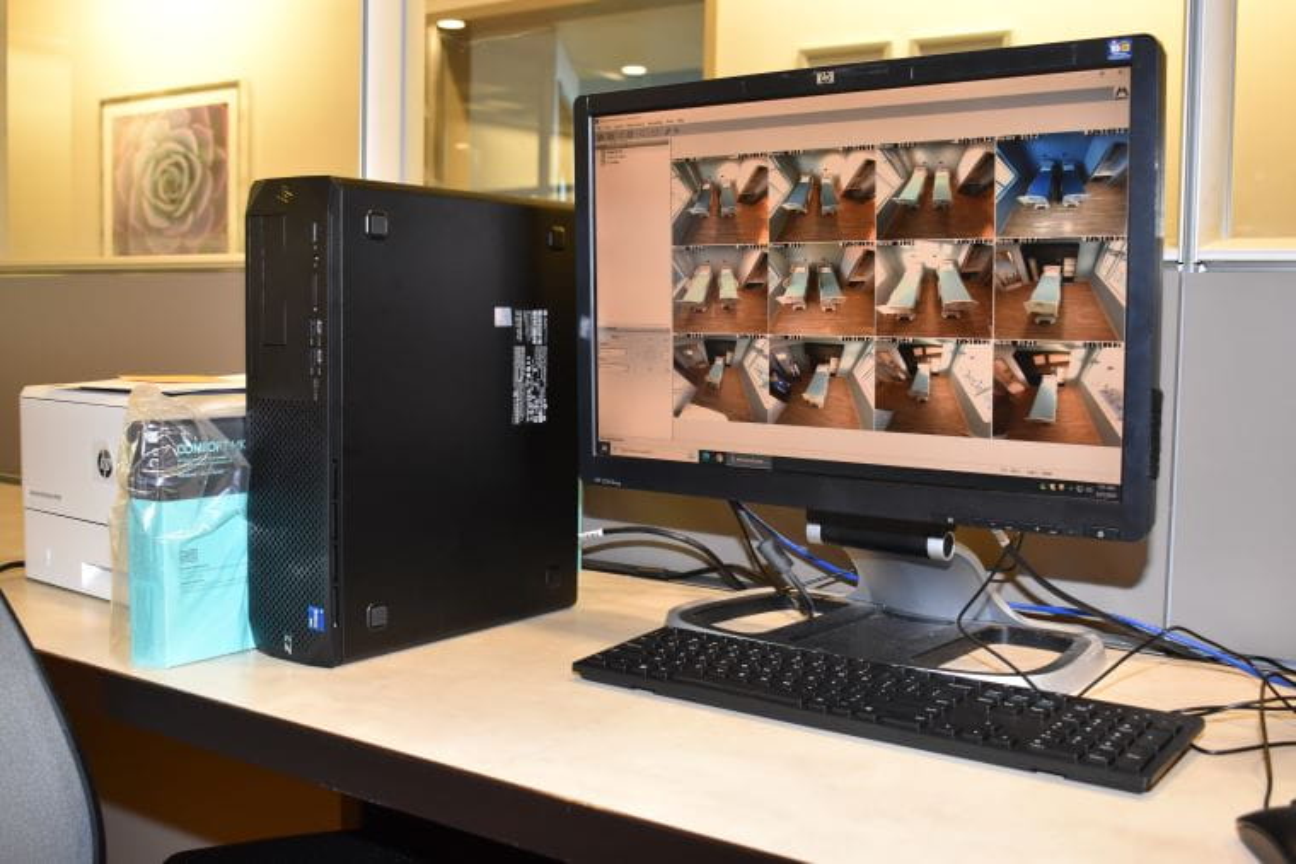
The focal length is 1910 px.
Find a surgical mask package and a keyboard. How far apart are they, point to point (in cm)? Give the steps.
Surgical mask package: pixel (181, 530), depth: about 144.4 cm
Keyboard: pixel (906, 704), depth: about 128.5 cm
Gap across the image: about 53.6 cm
Depth gap = 144.4 - 128.5 = 15.9 cm
Distance = sqrt(gap across the image^2 + depth gap^2) = sqrt(53.6^2 + 15.9^2) = 55.9 cm
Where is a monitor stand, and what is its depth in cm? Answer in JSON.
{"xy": [909, 619], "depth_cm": 151.9}
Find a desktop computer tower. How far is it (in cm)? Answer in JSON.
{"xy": [405, 413], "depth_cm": 148.0}
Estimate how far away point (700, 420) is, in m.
1.54
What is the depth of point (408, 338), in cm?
148.3
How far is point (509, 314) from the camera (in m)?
1.57
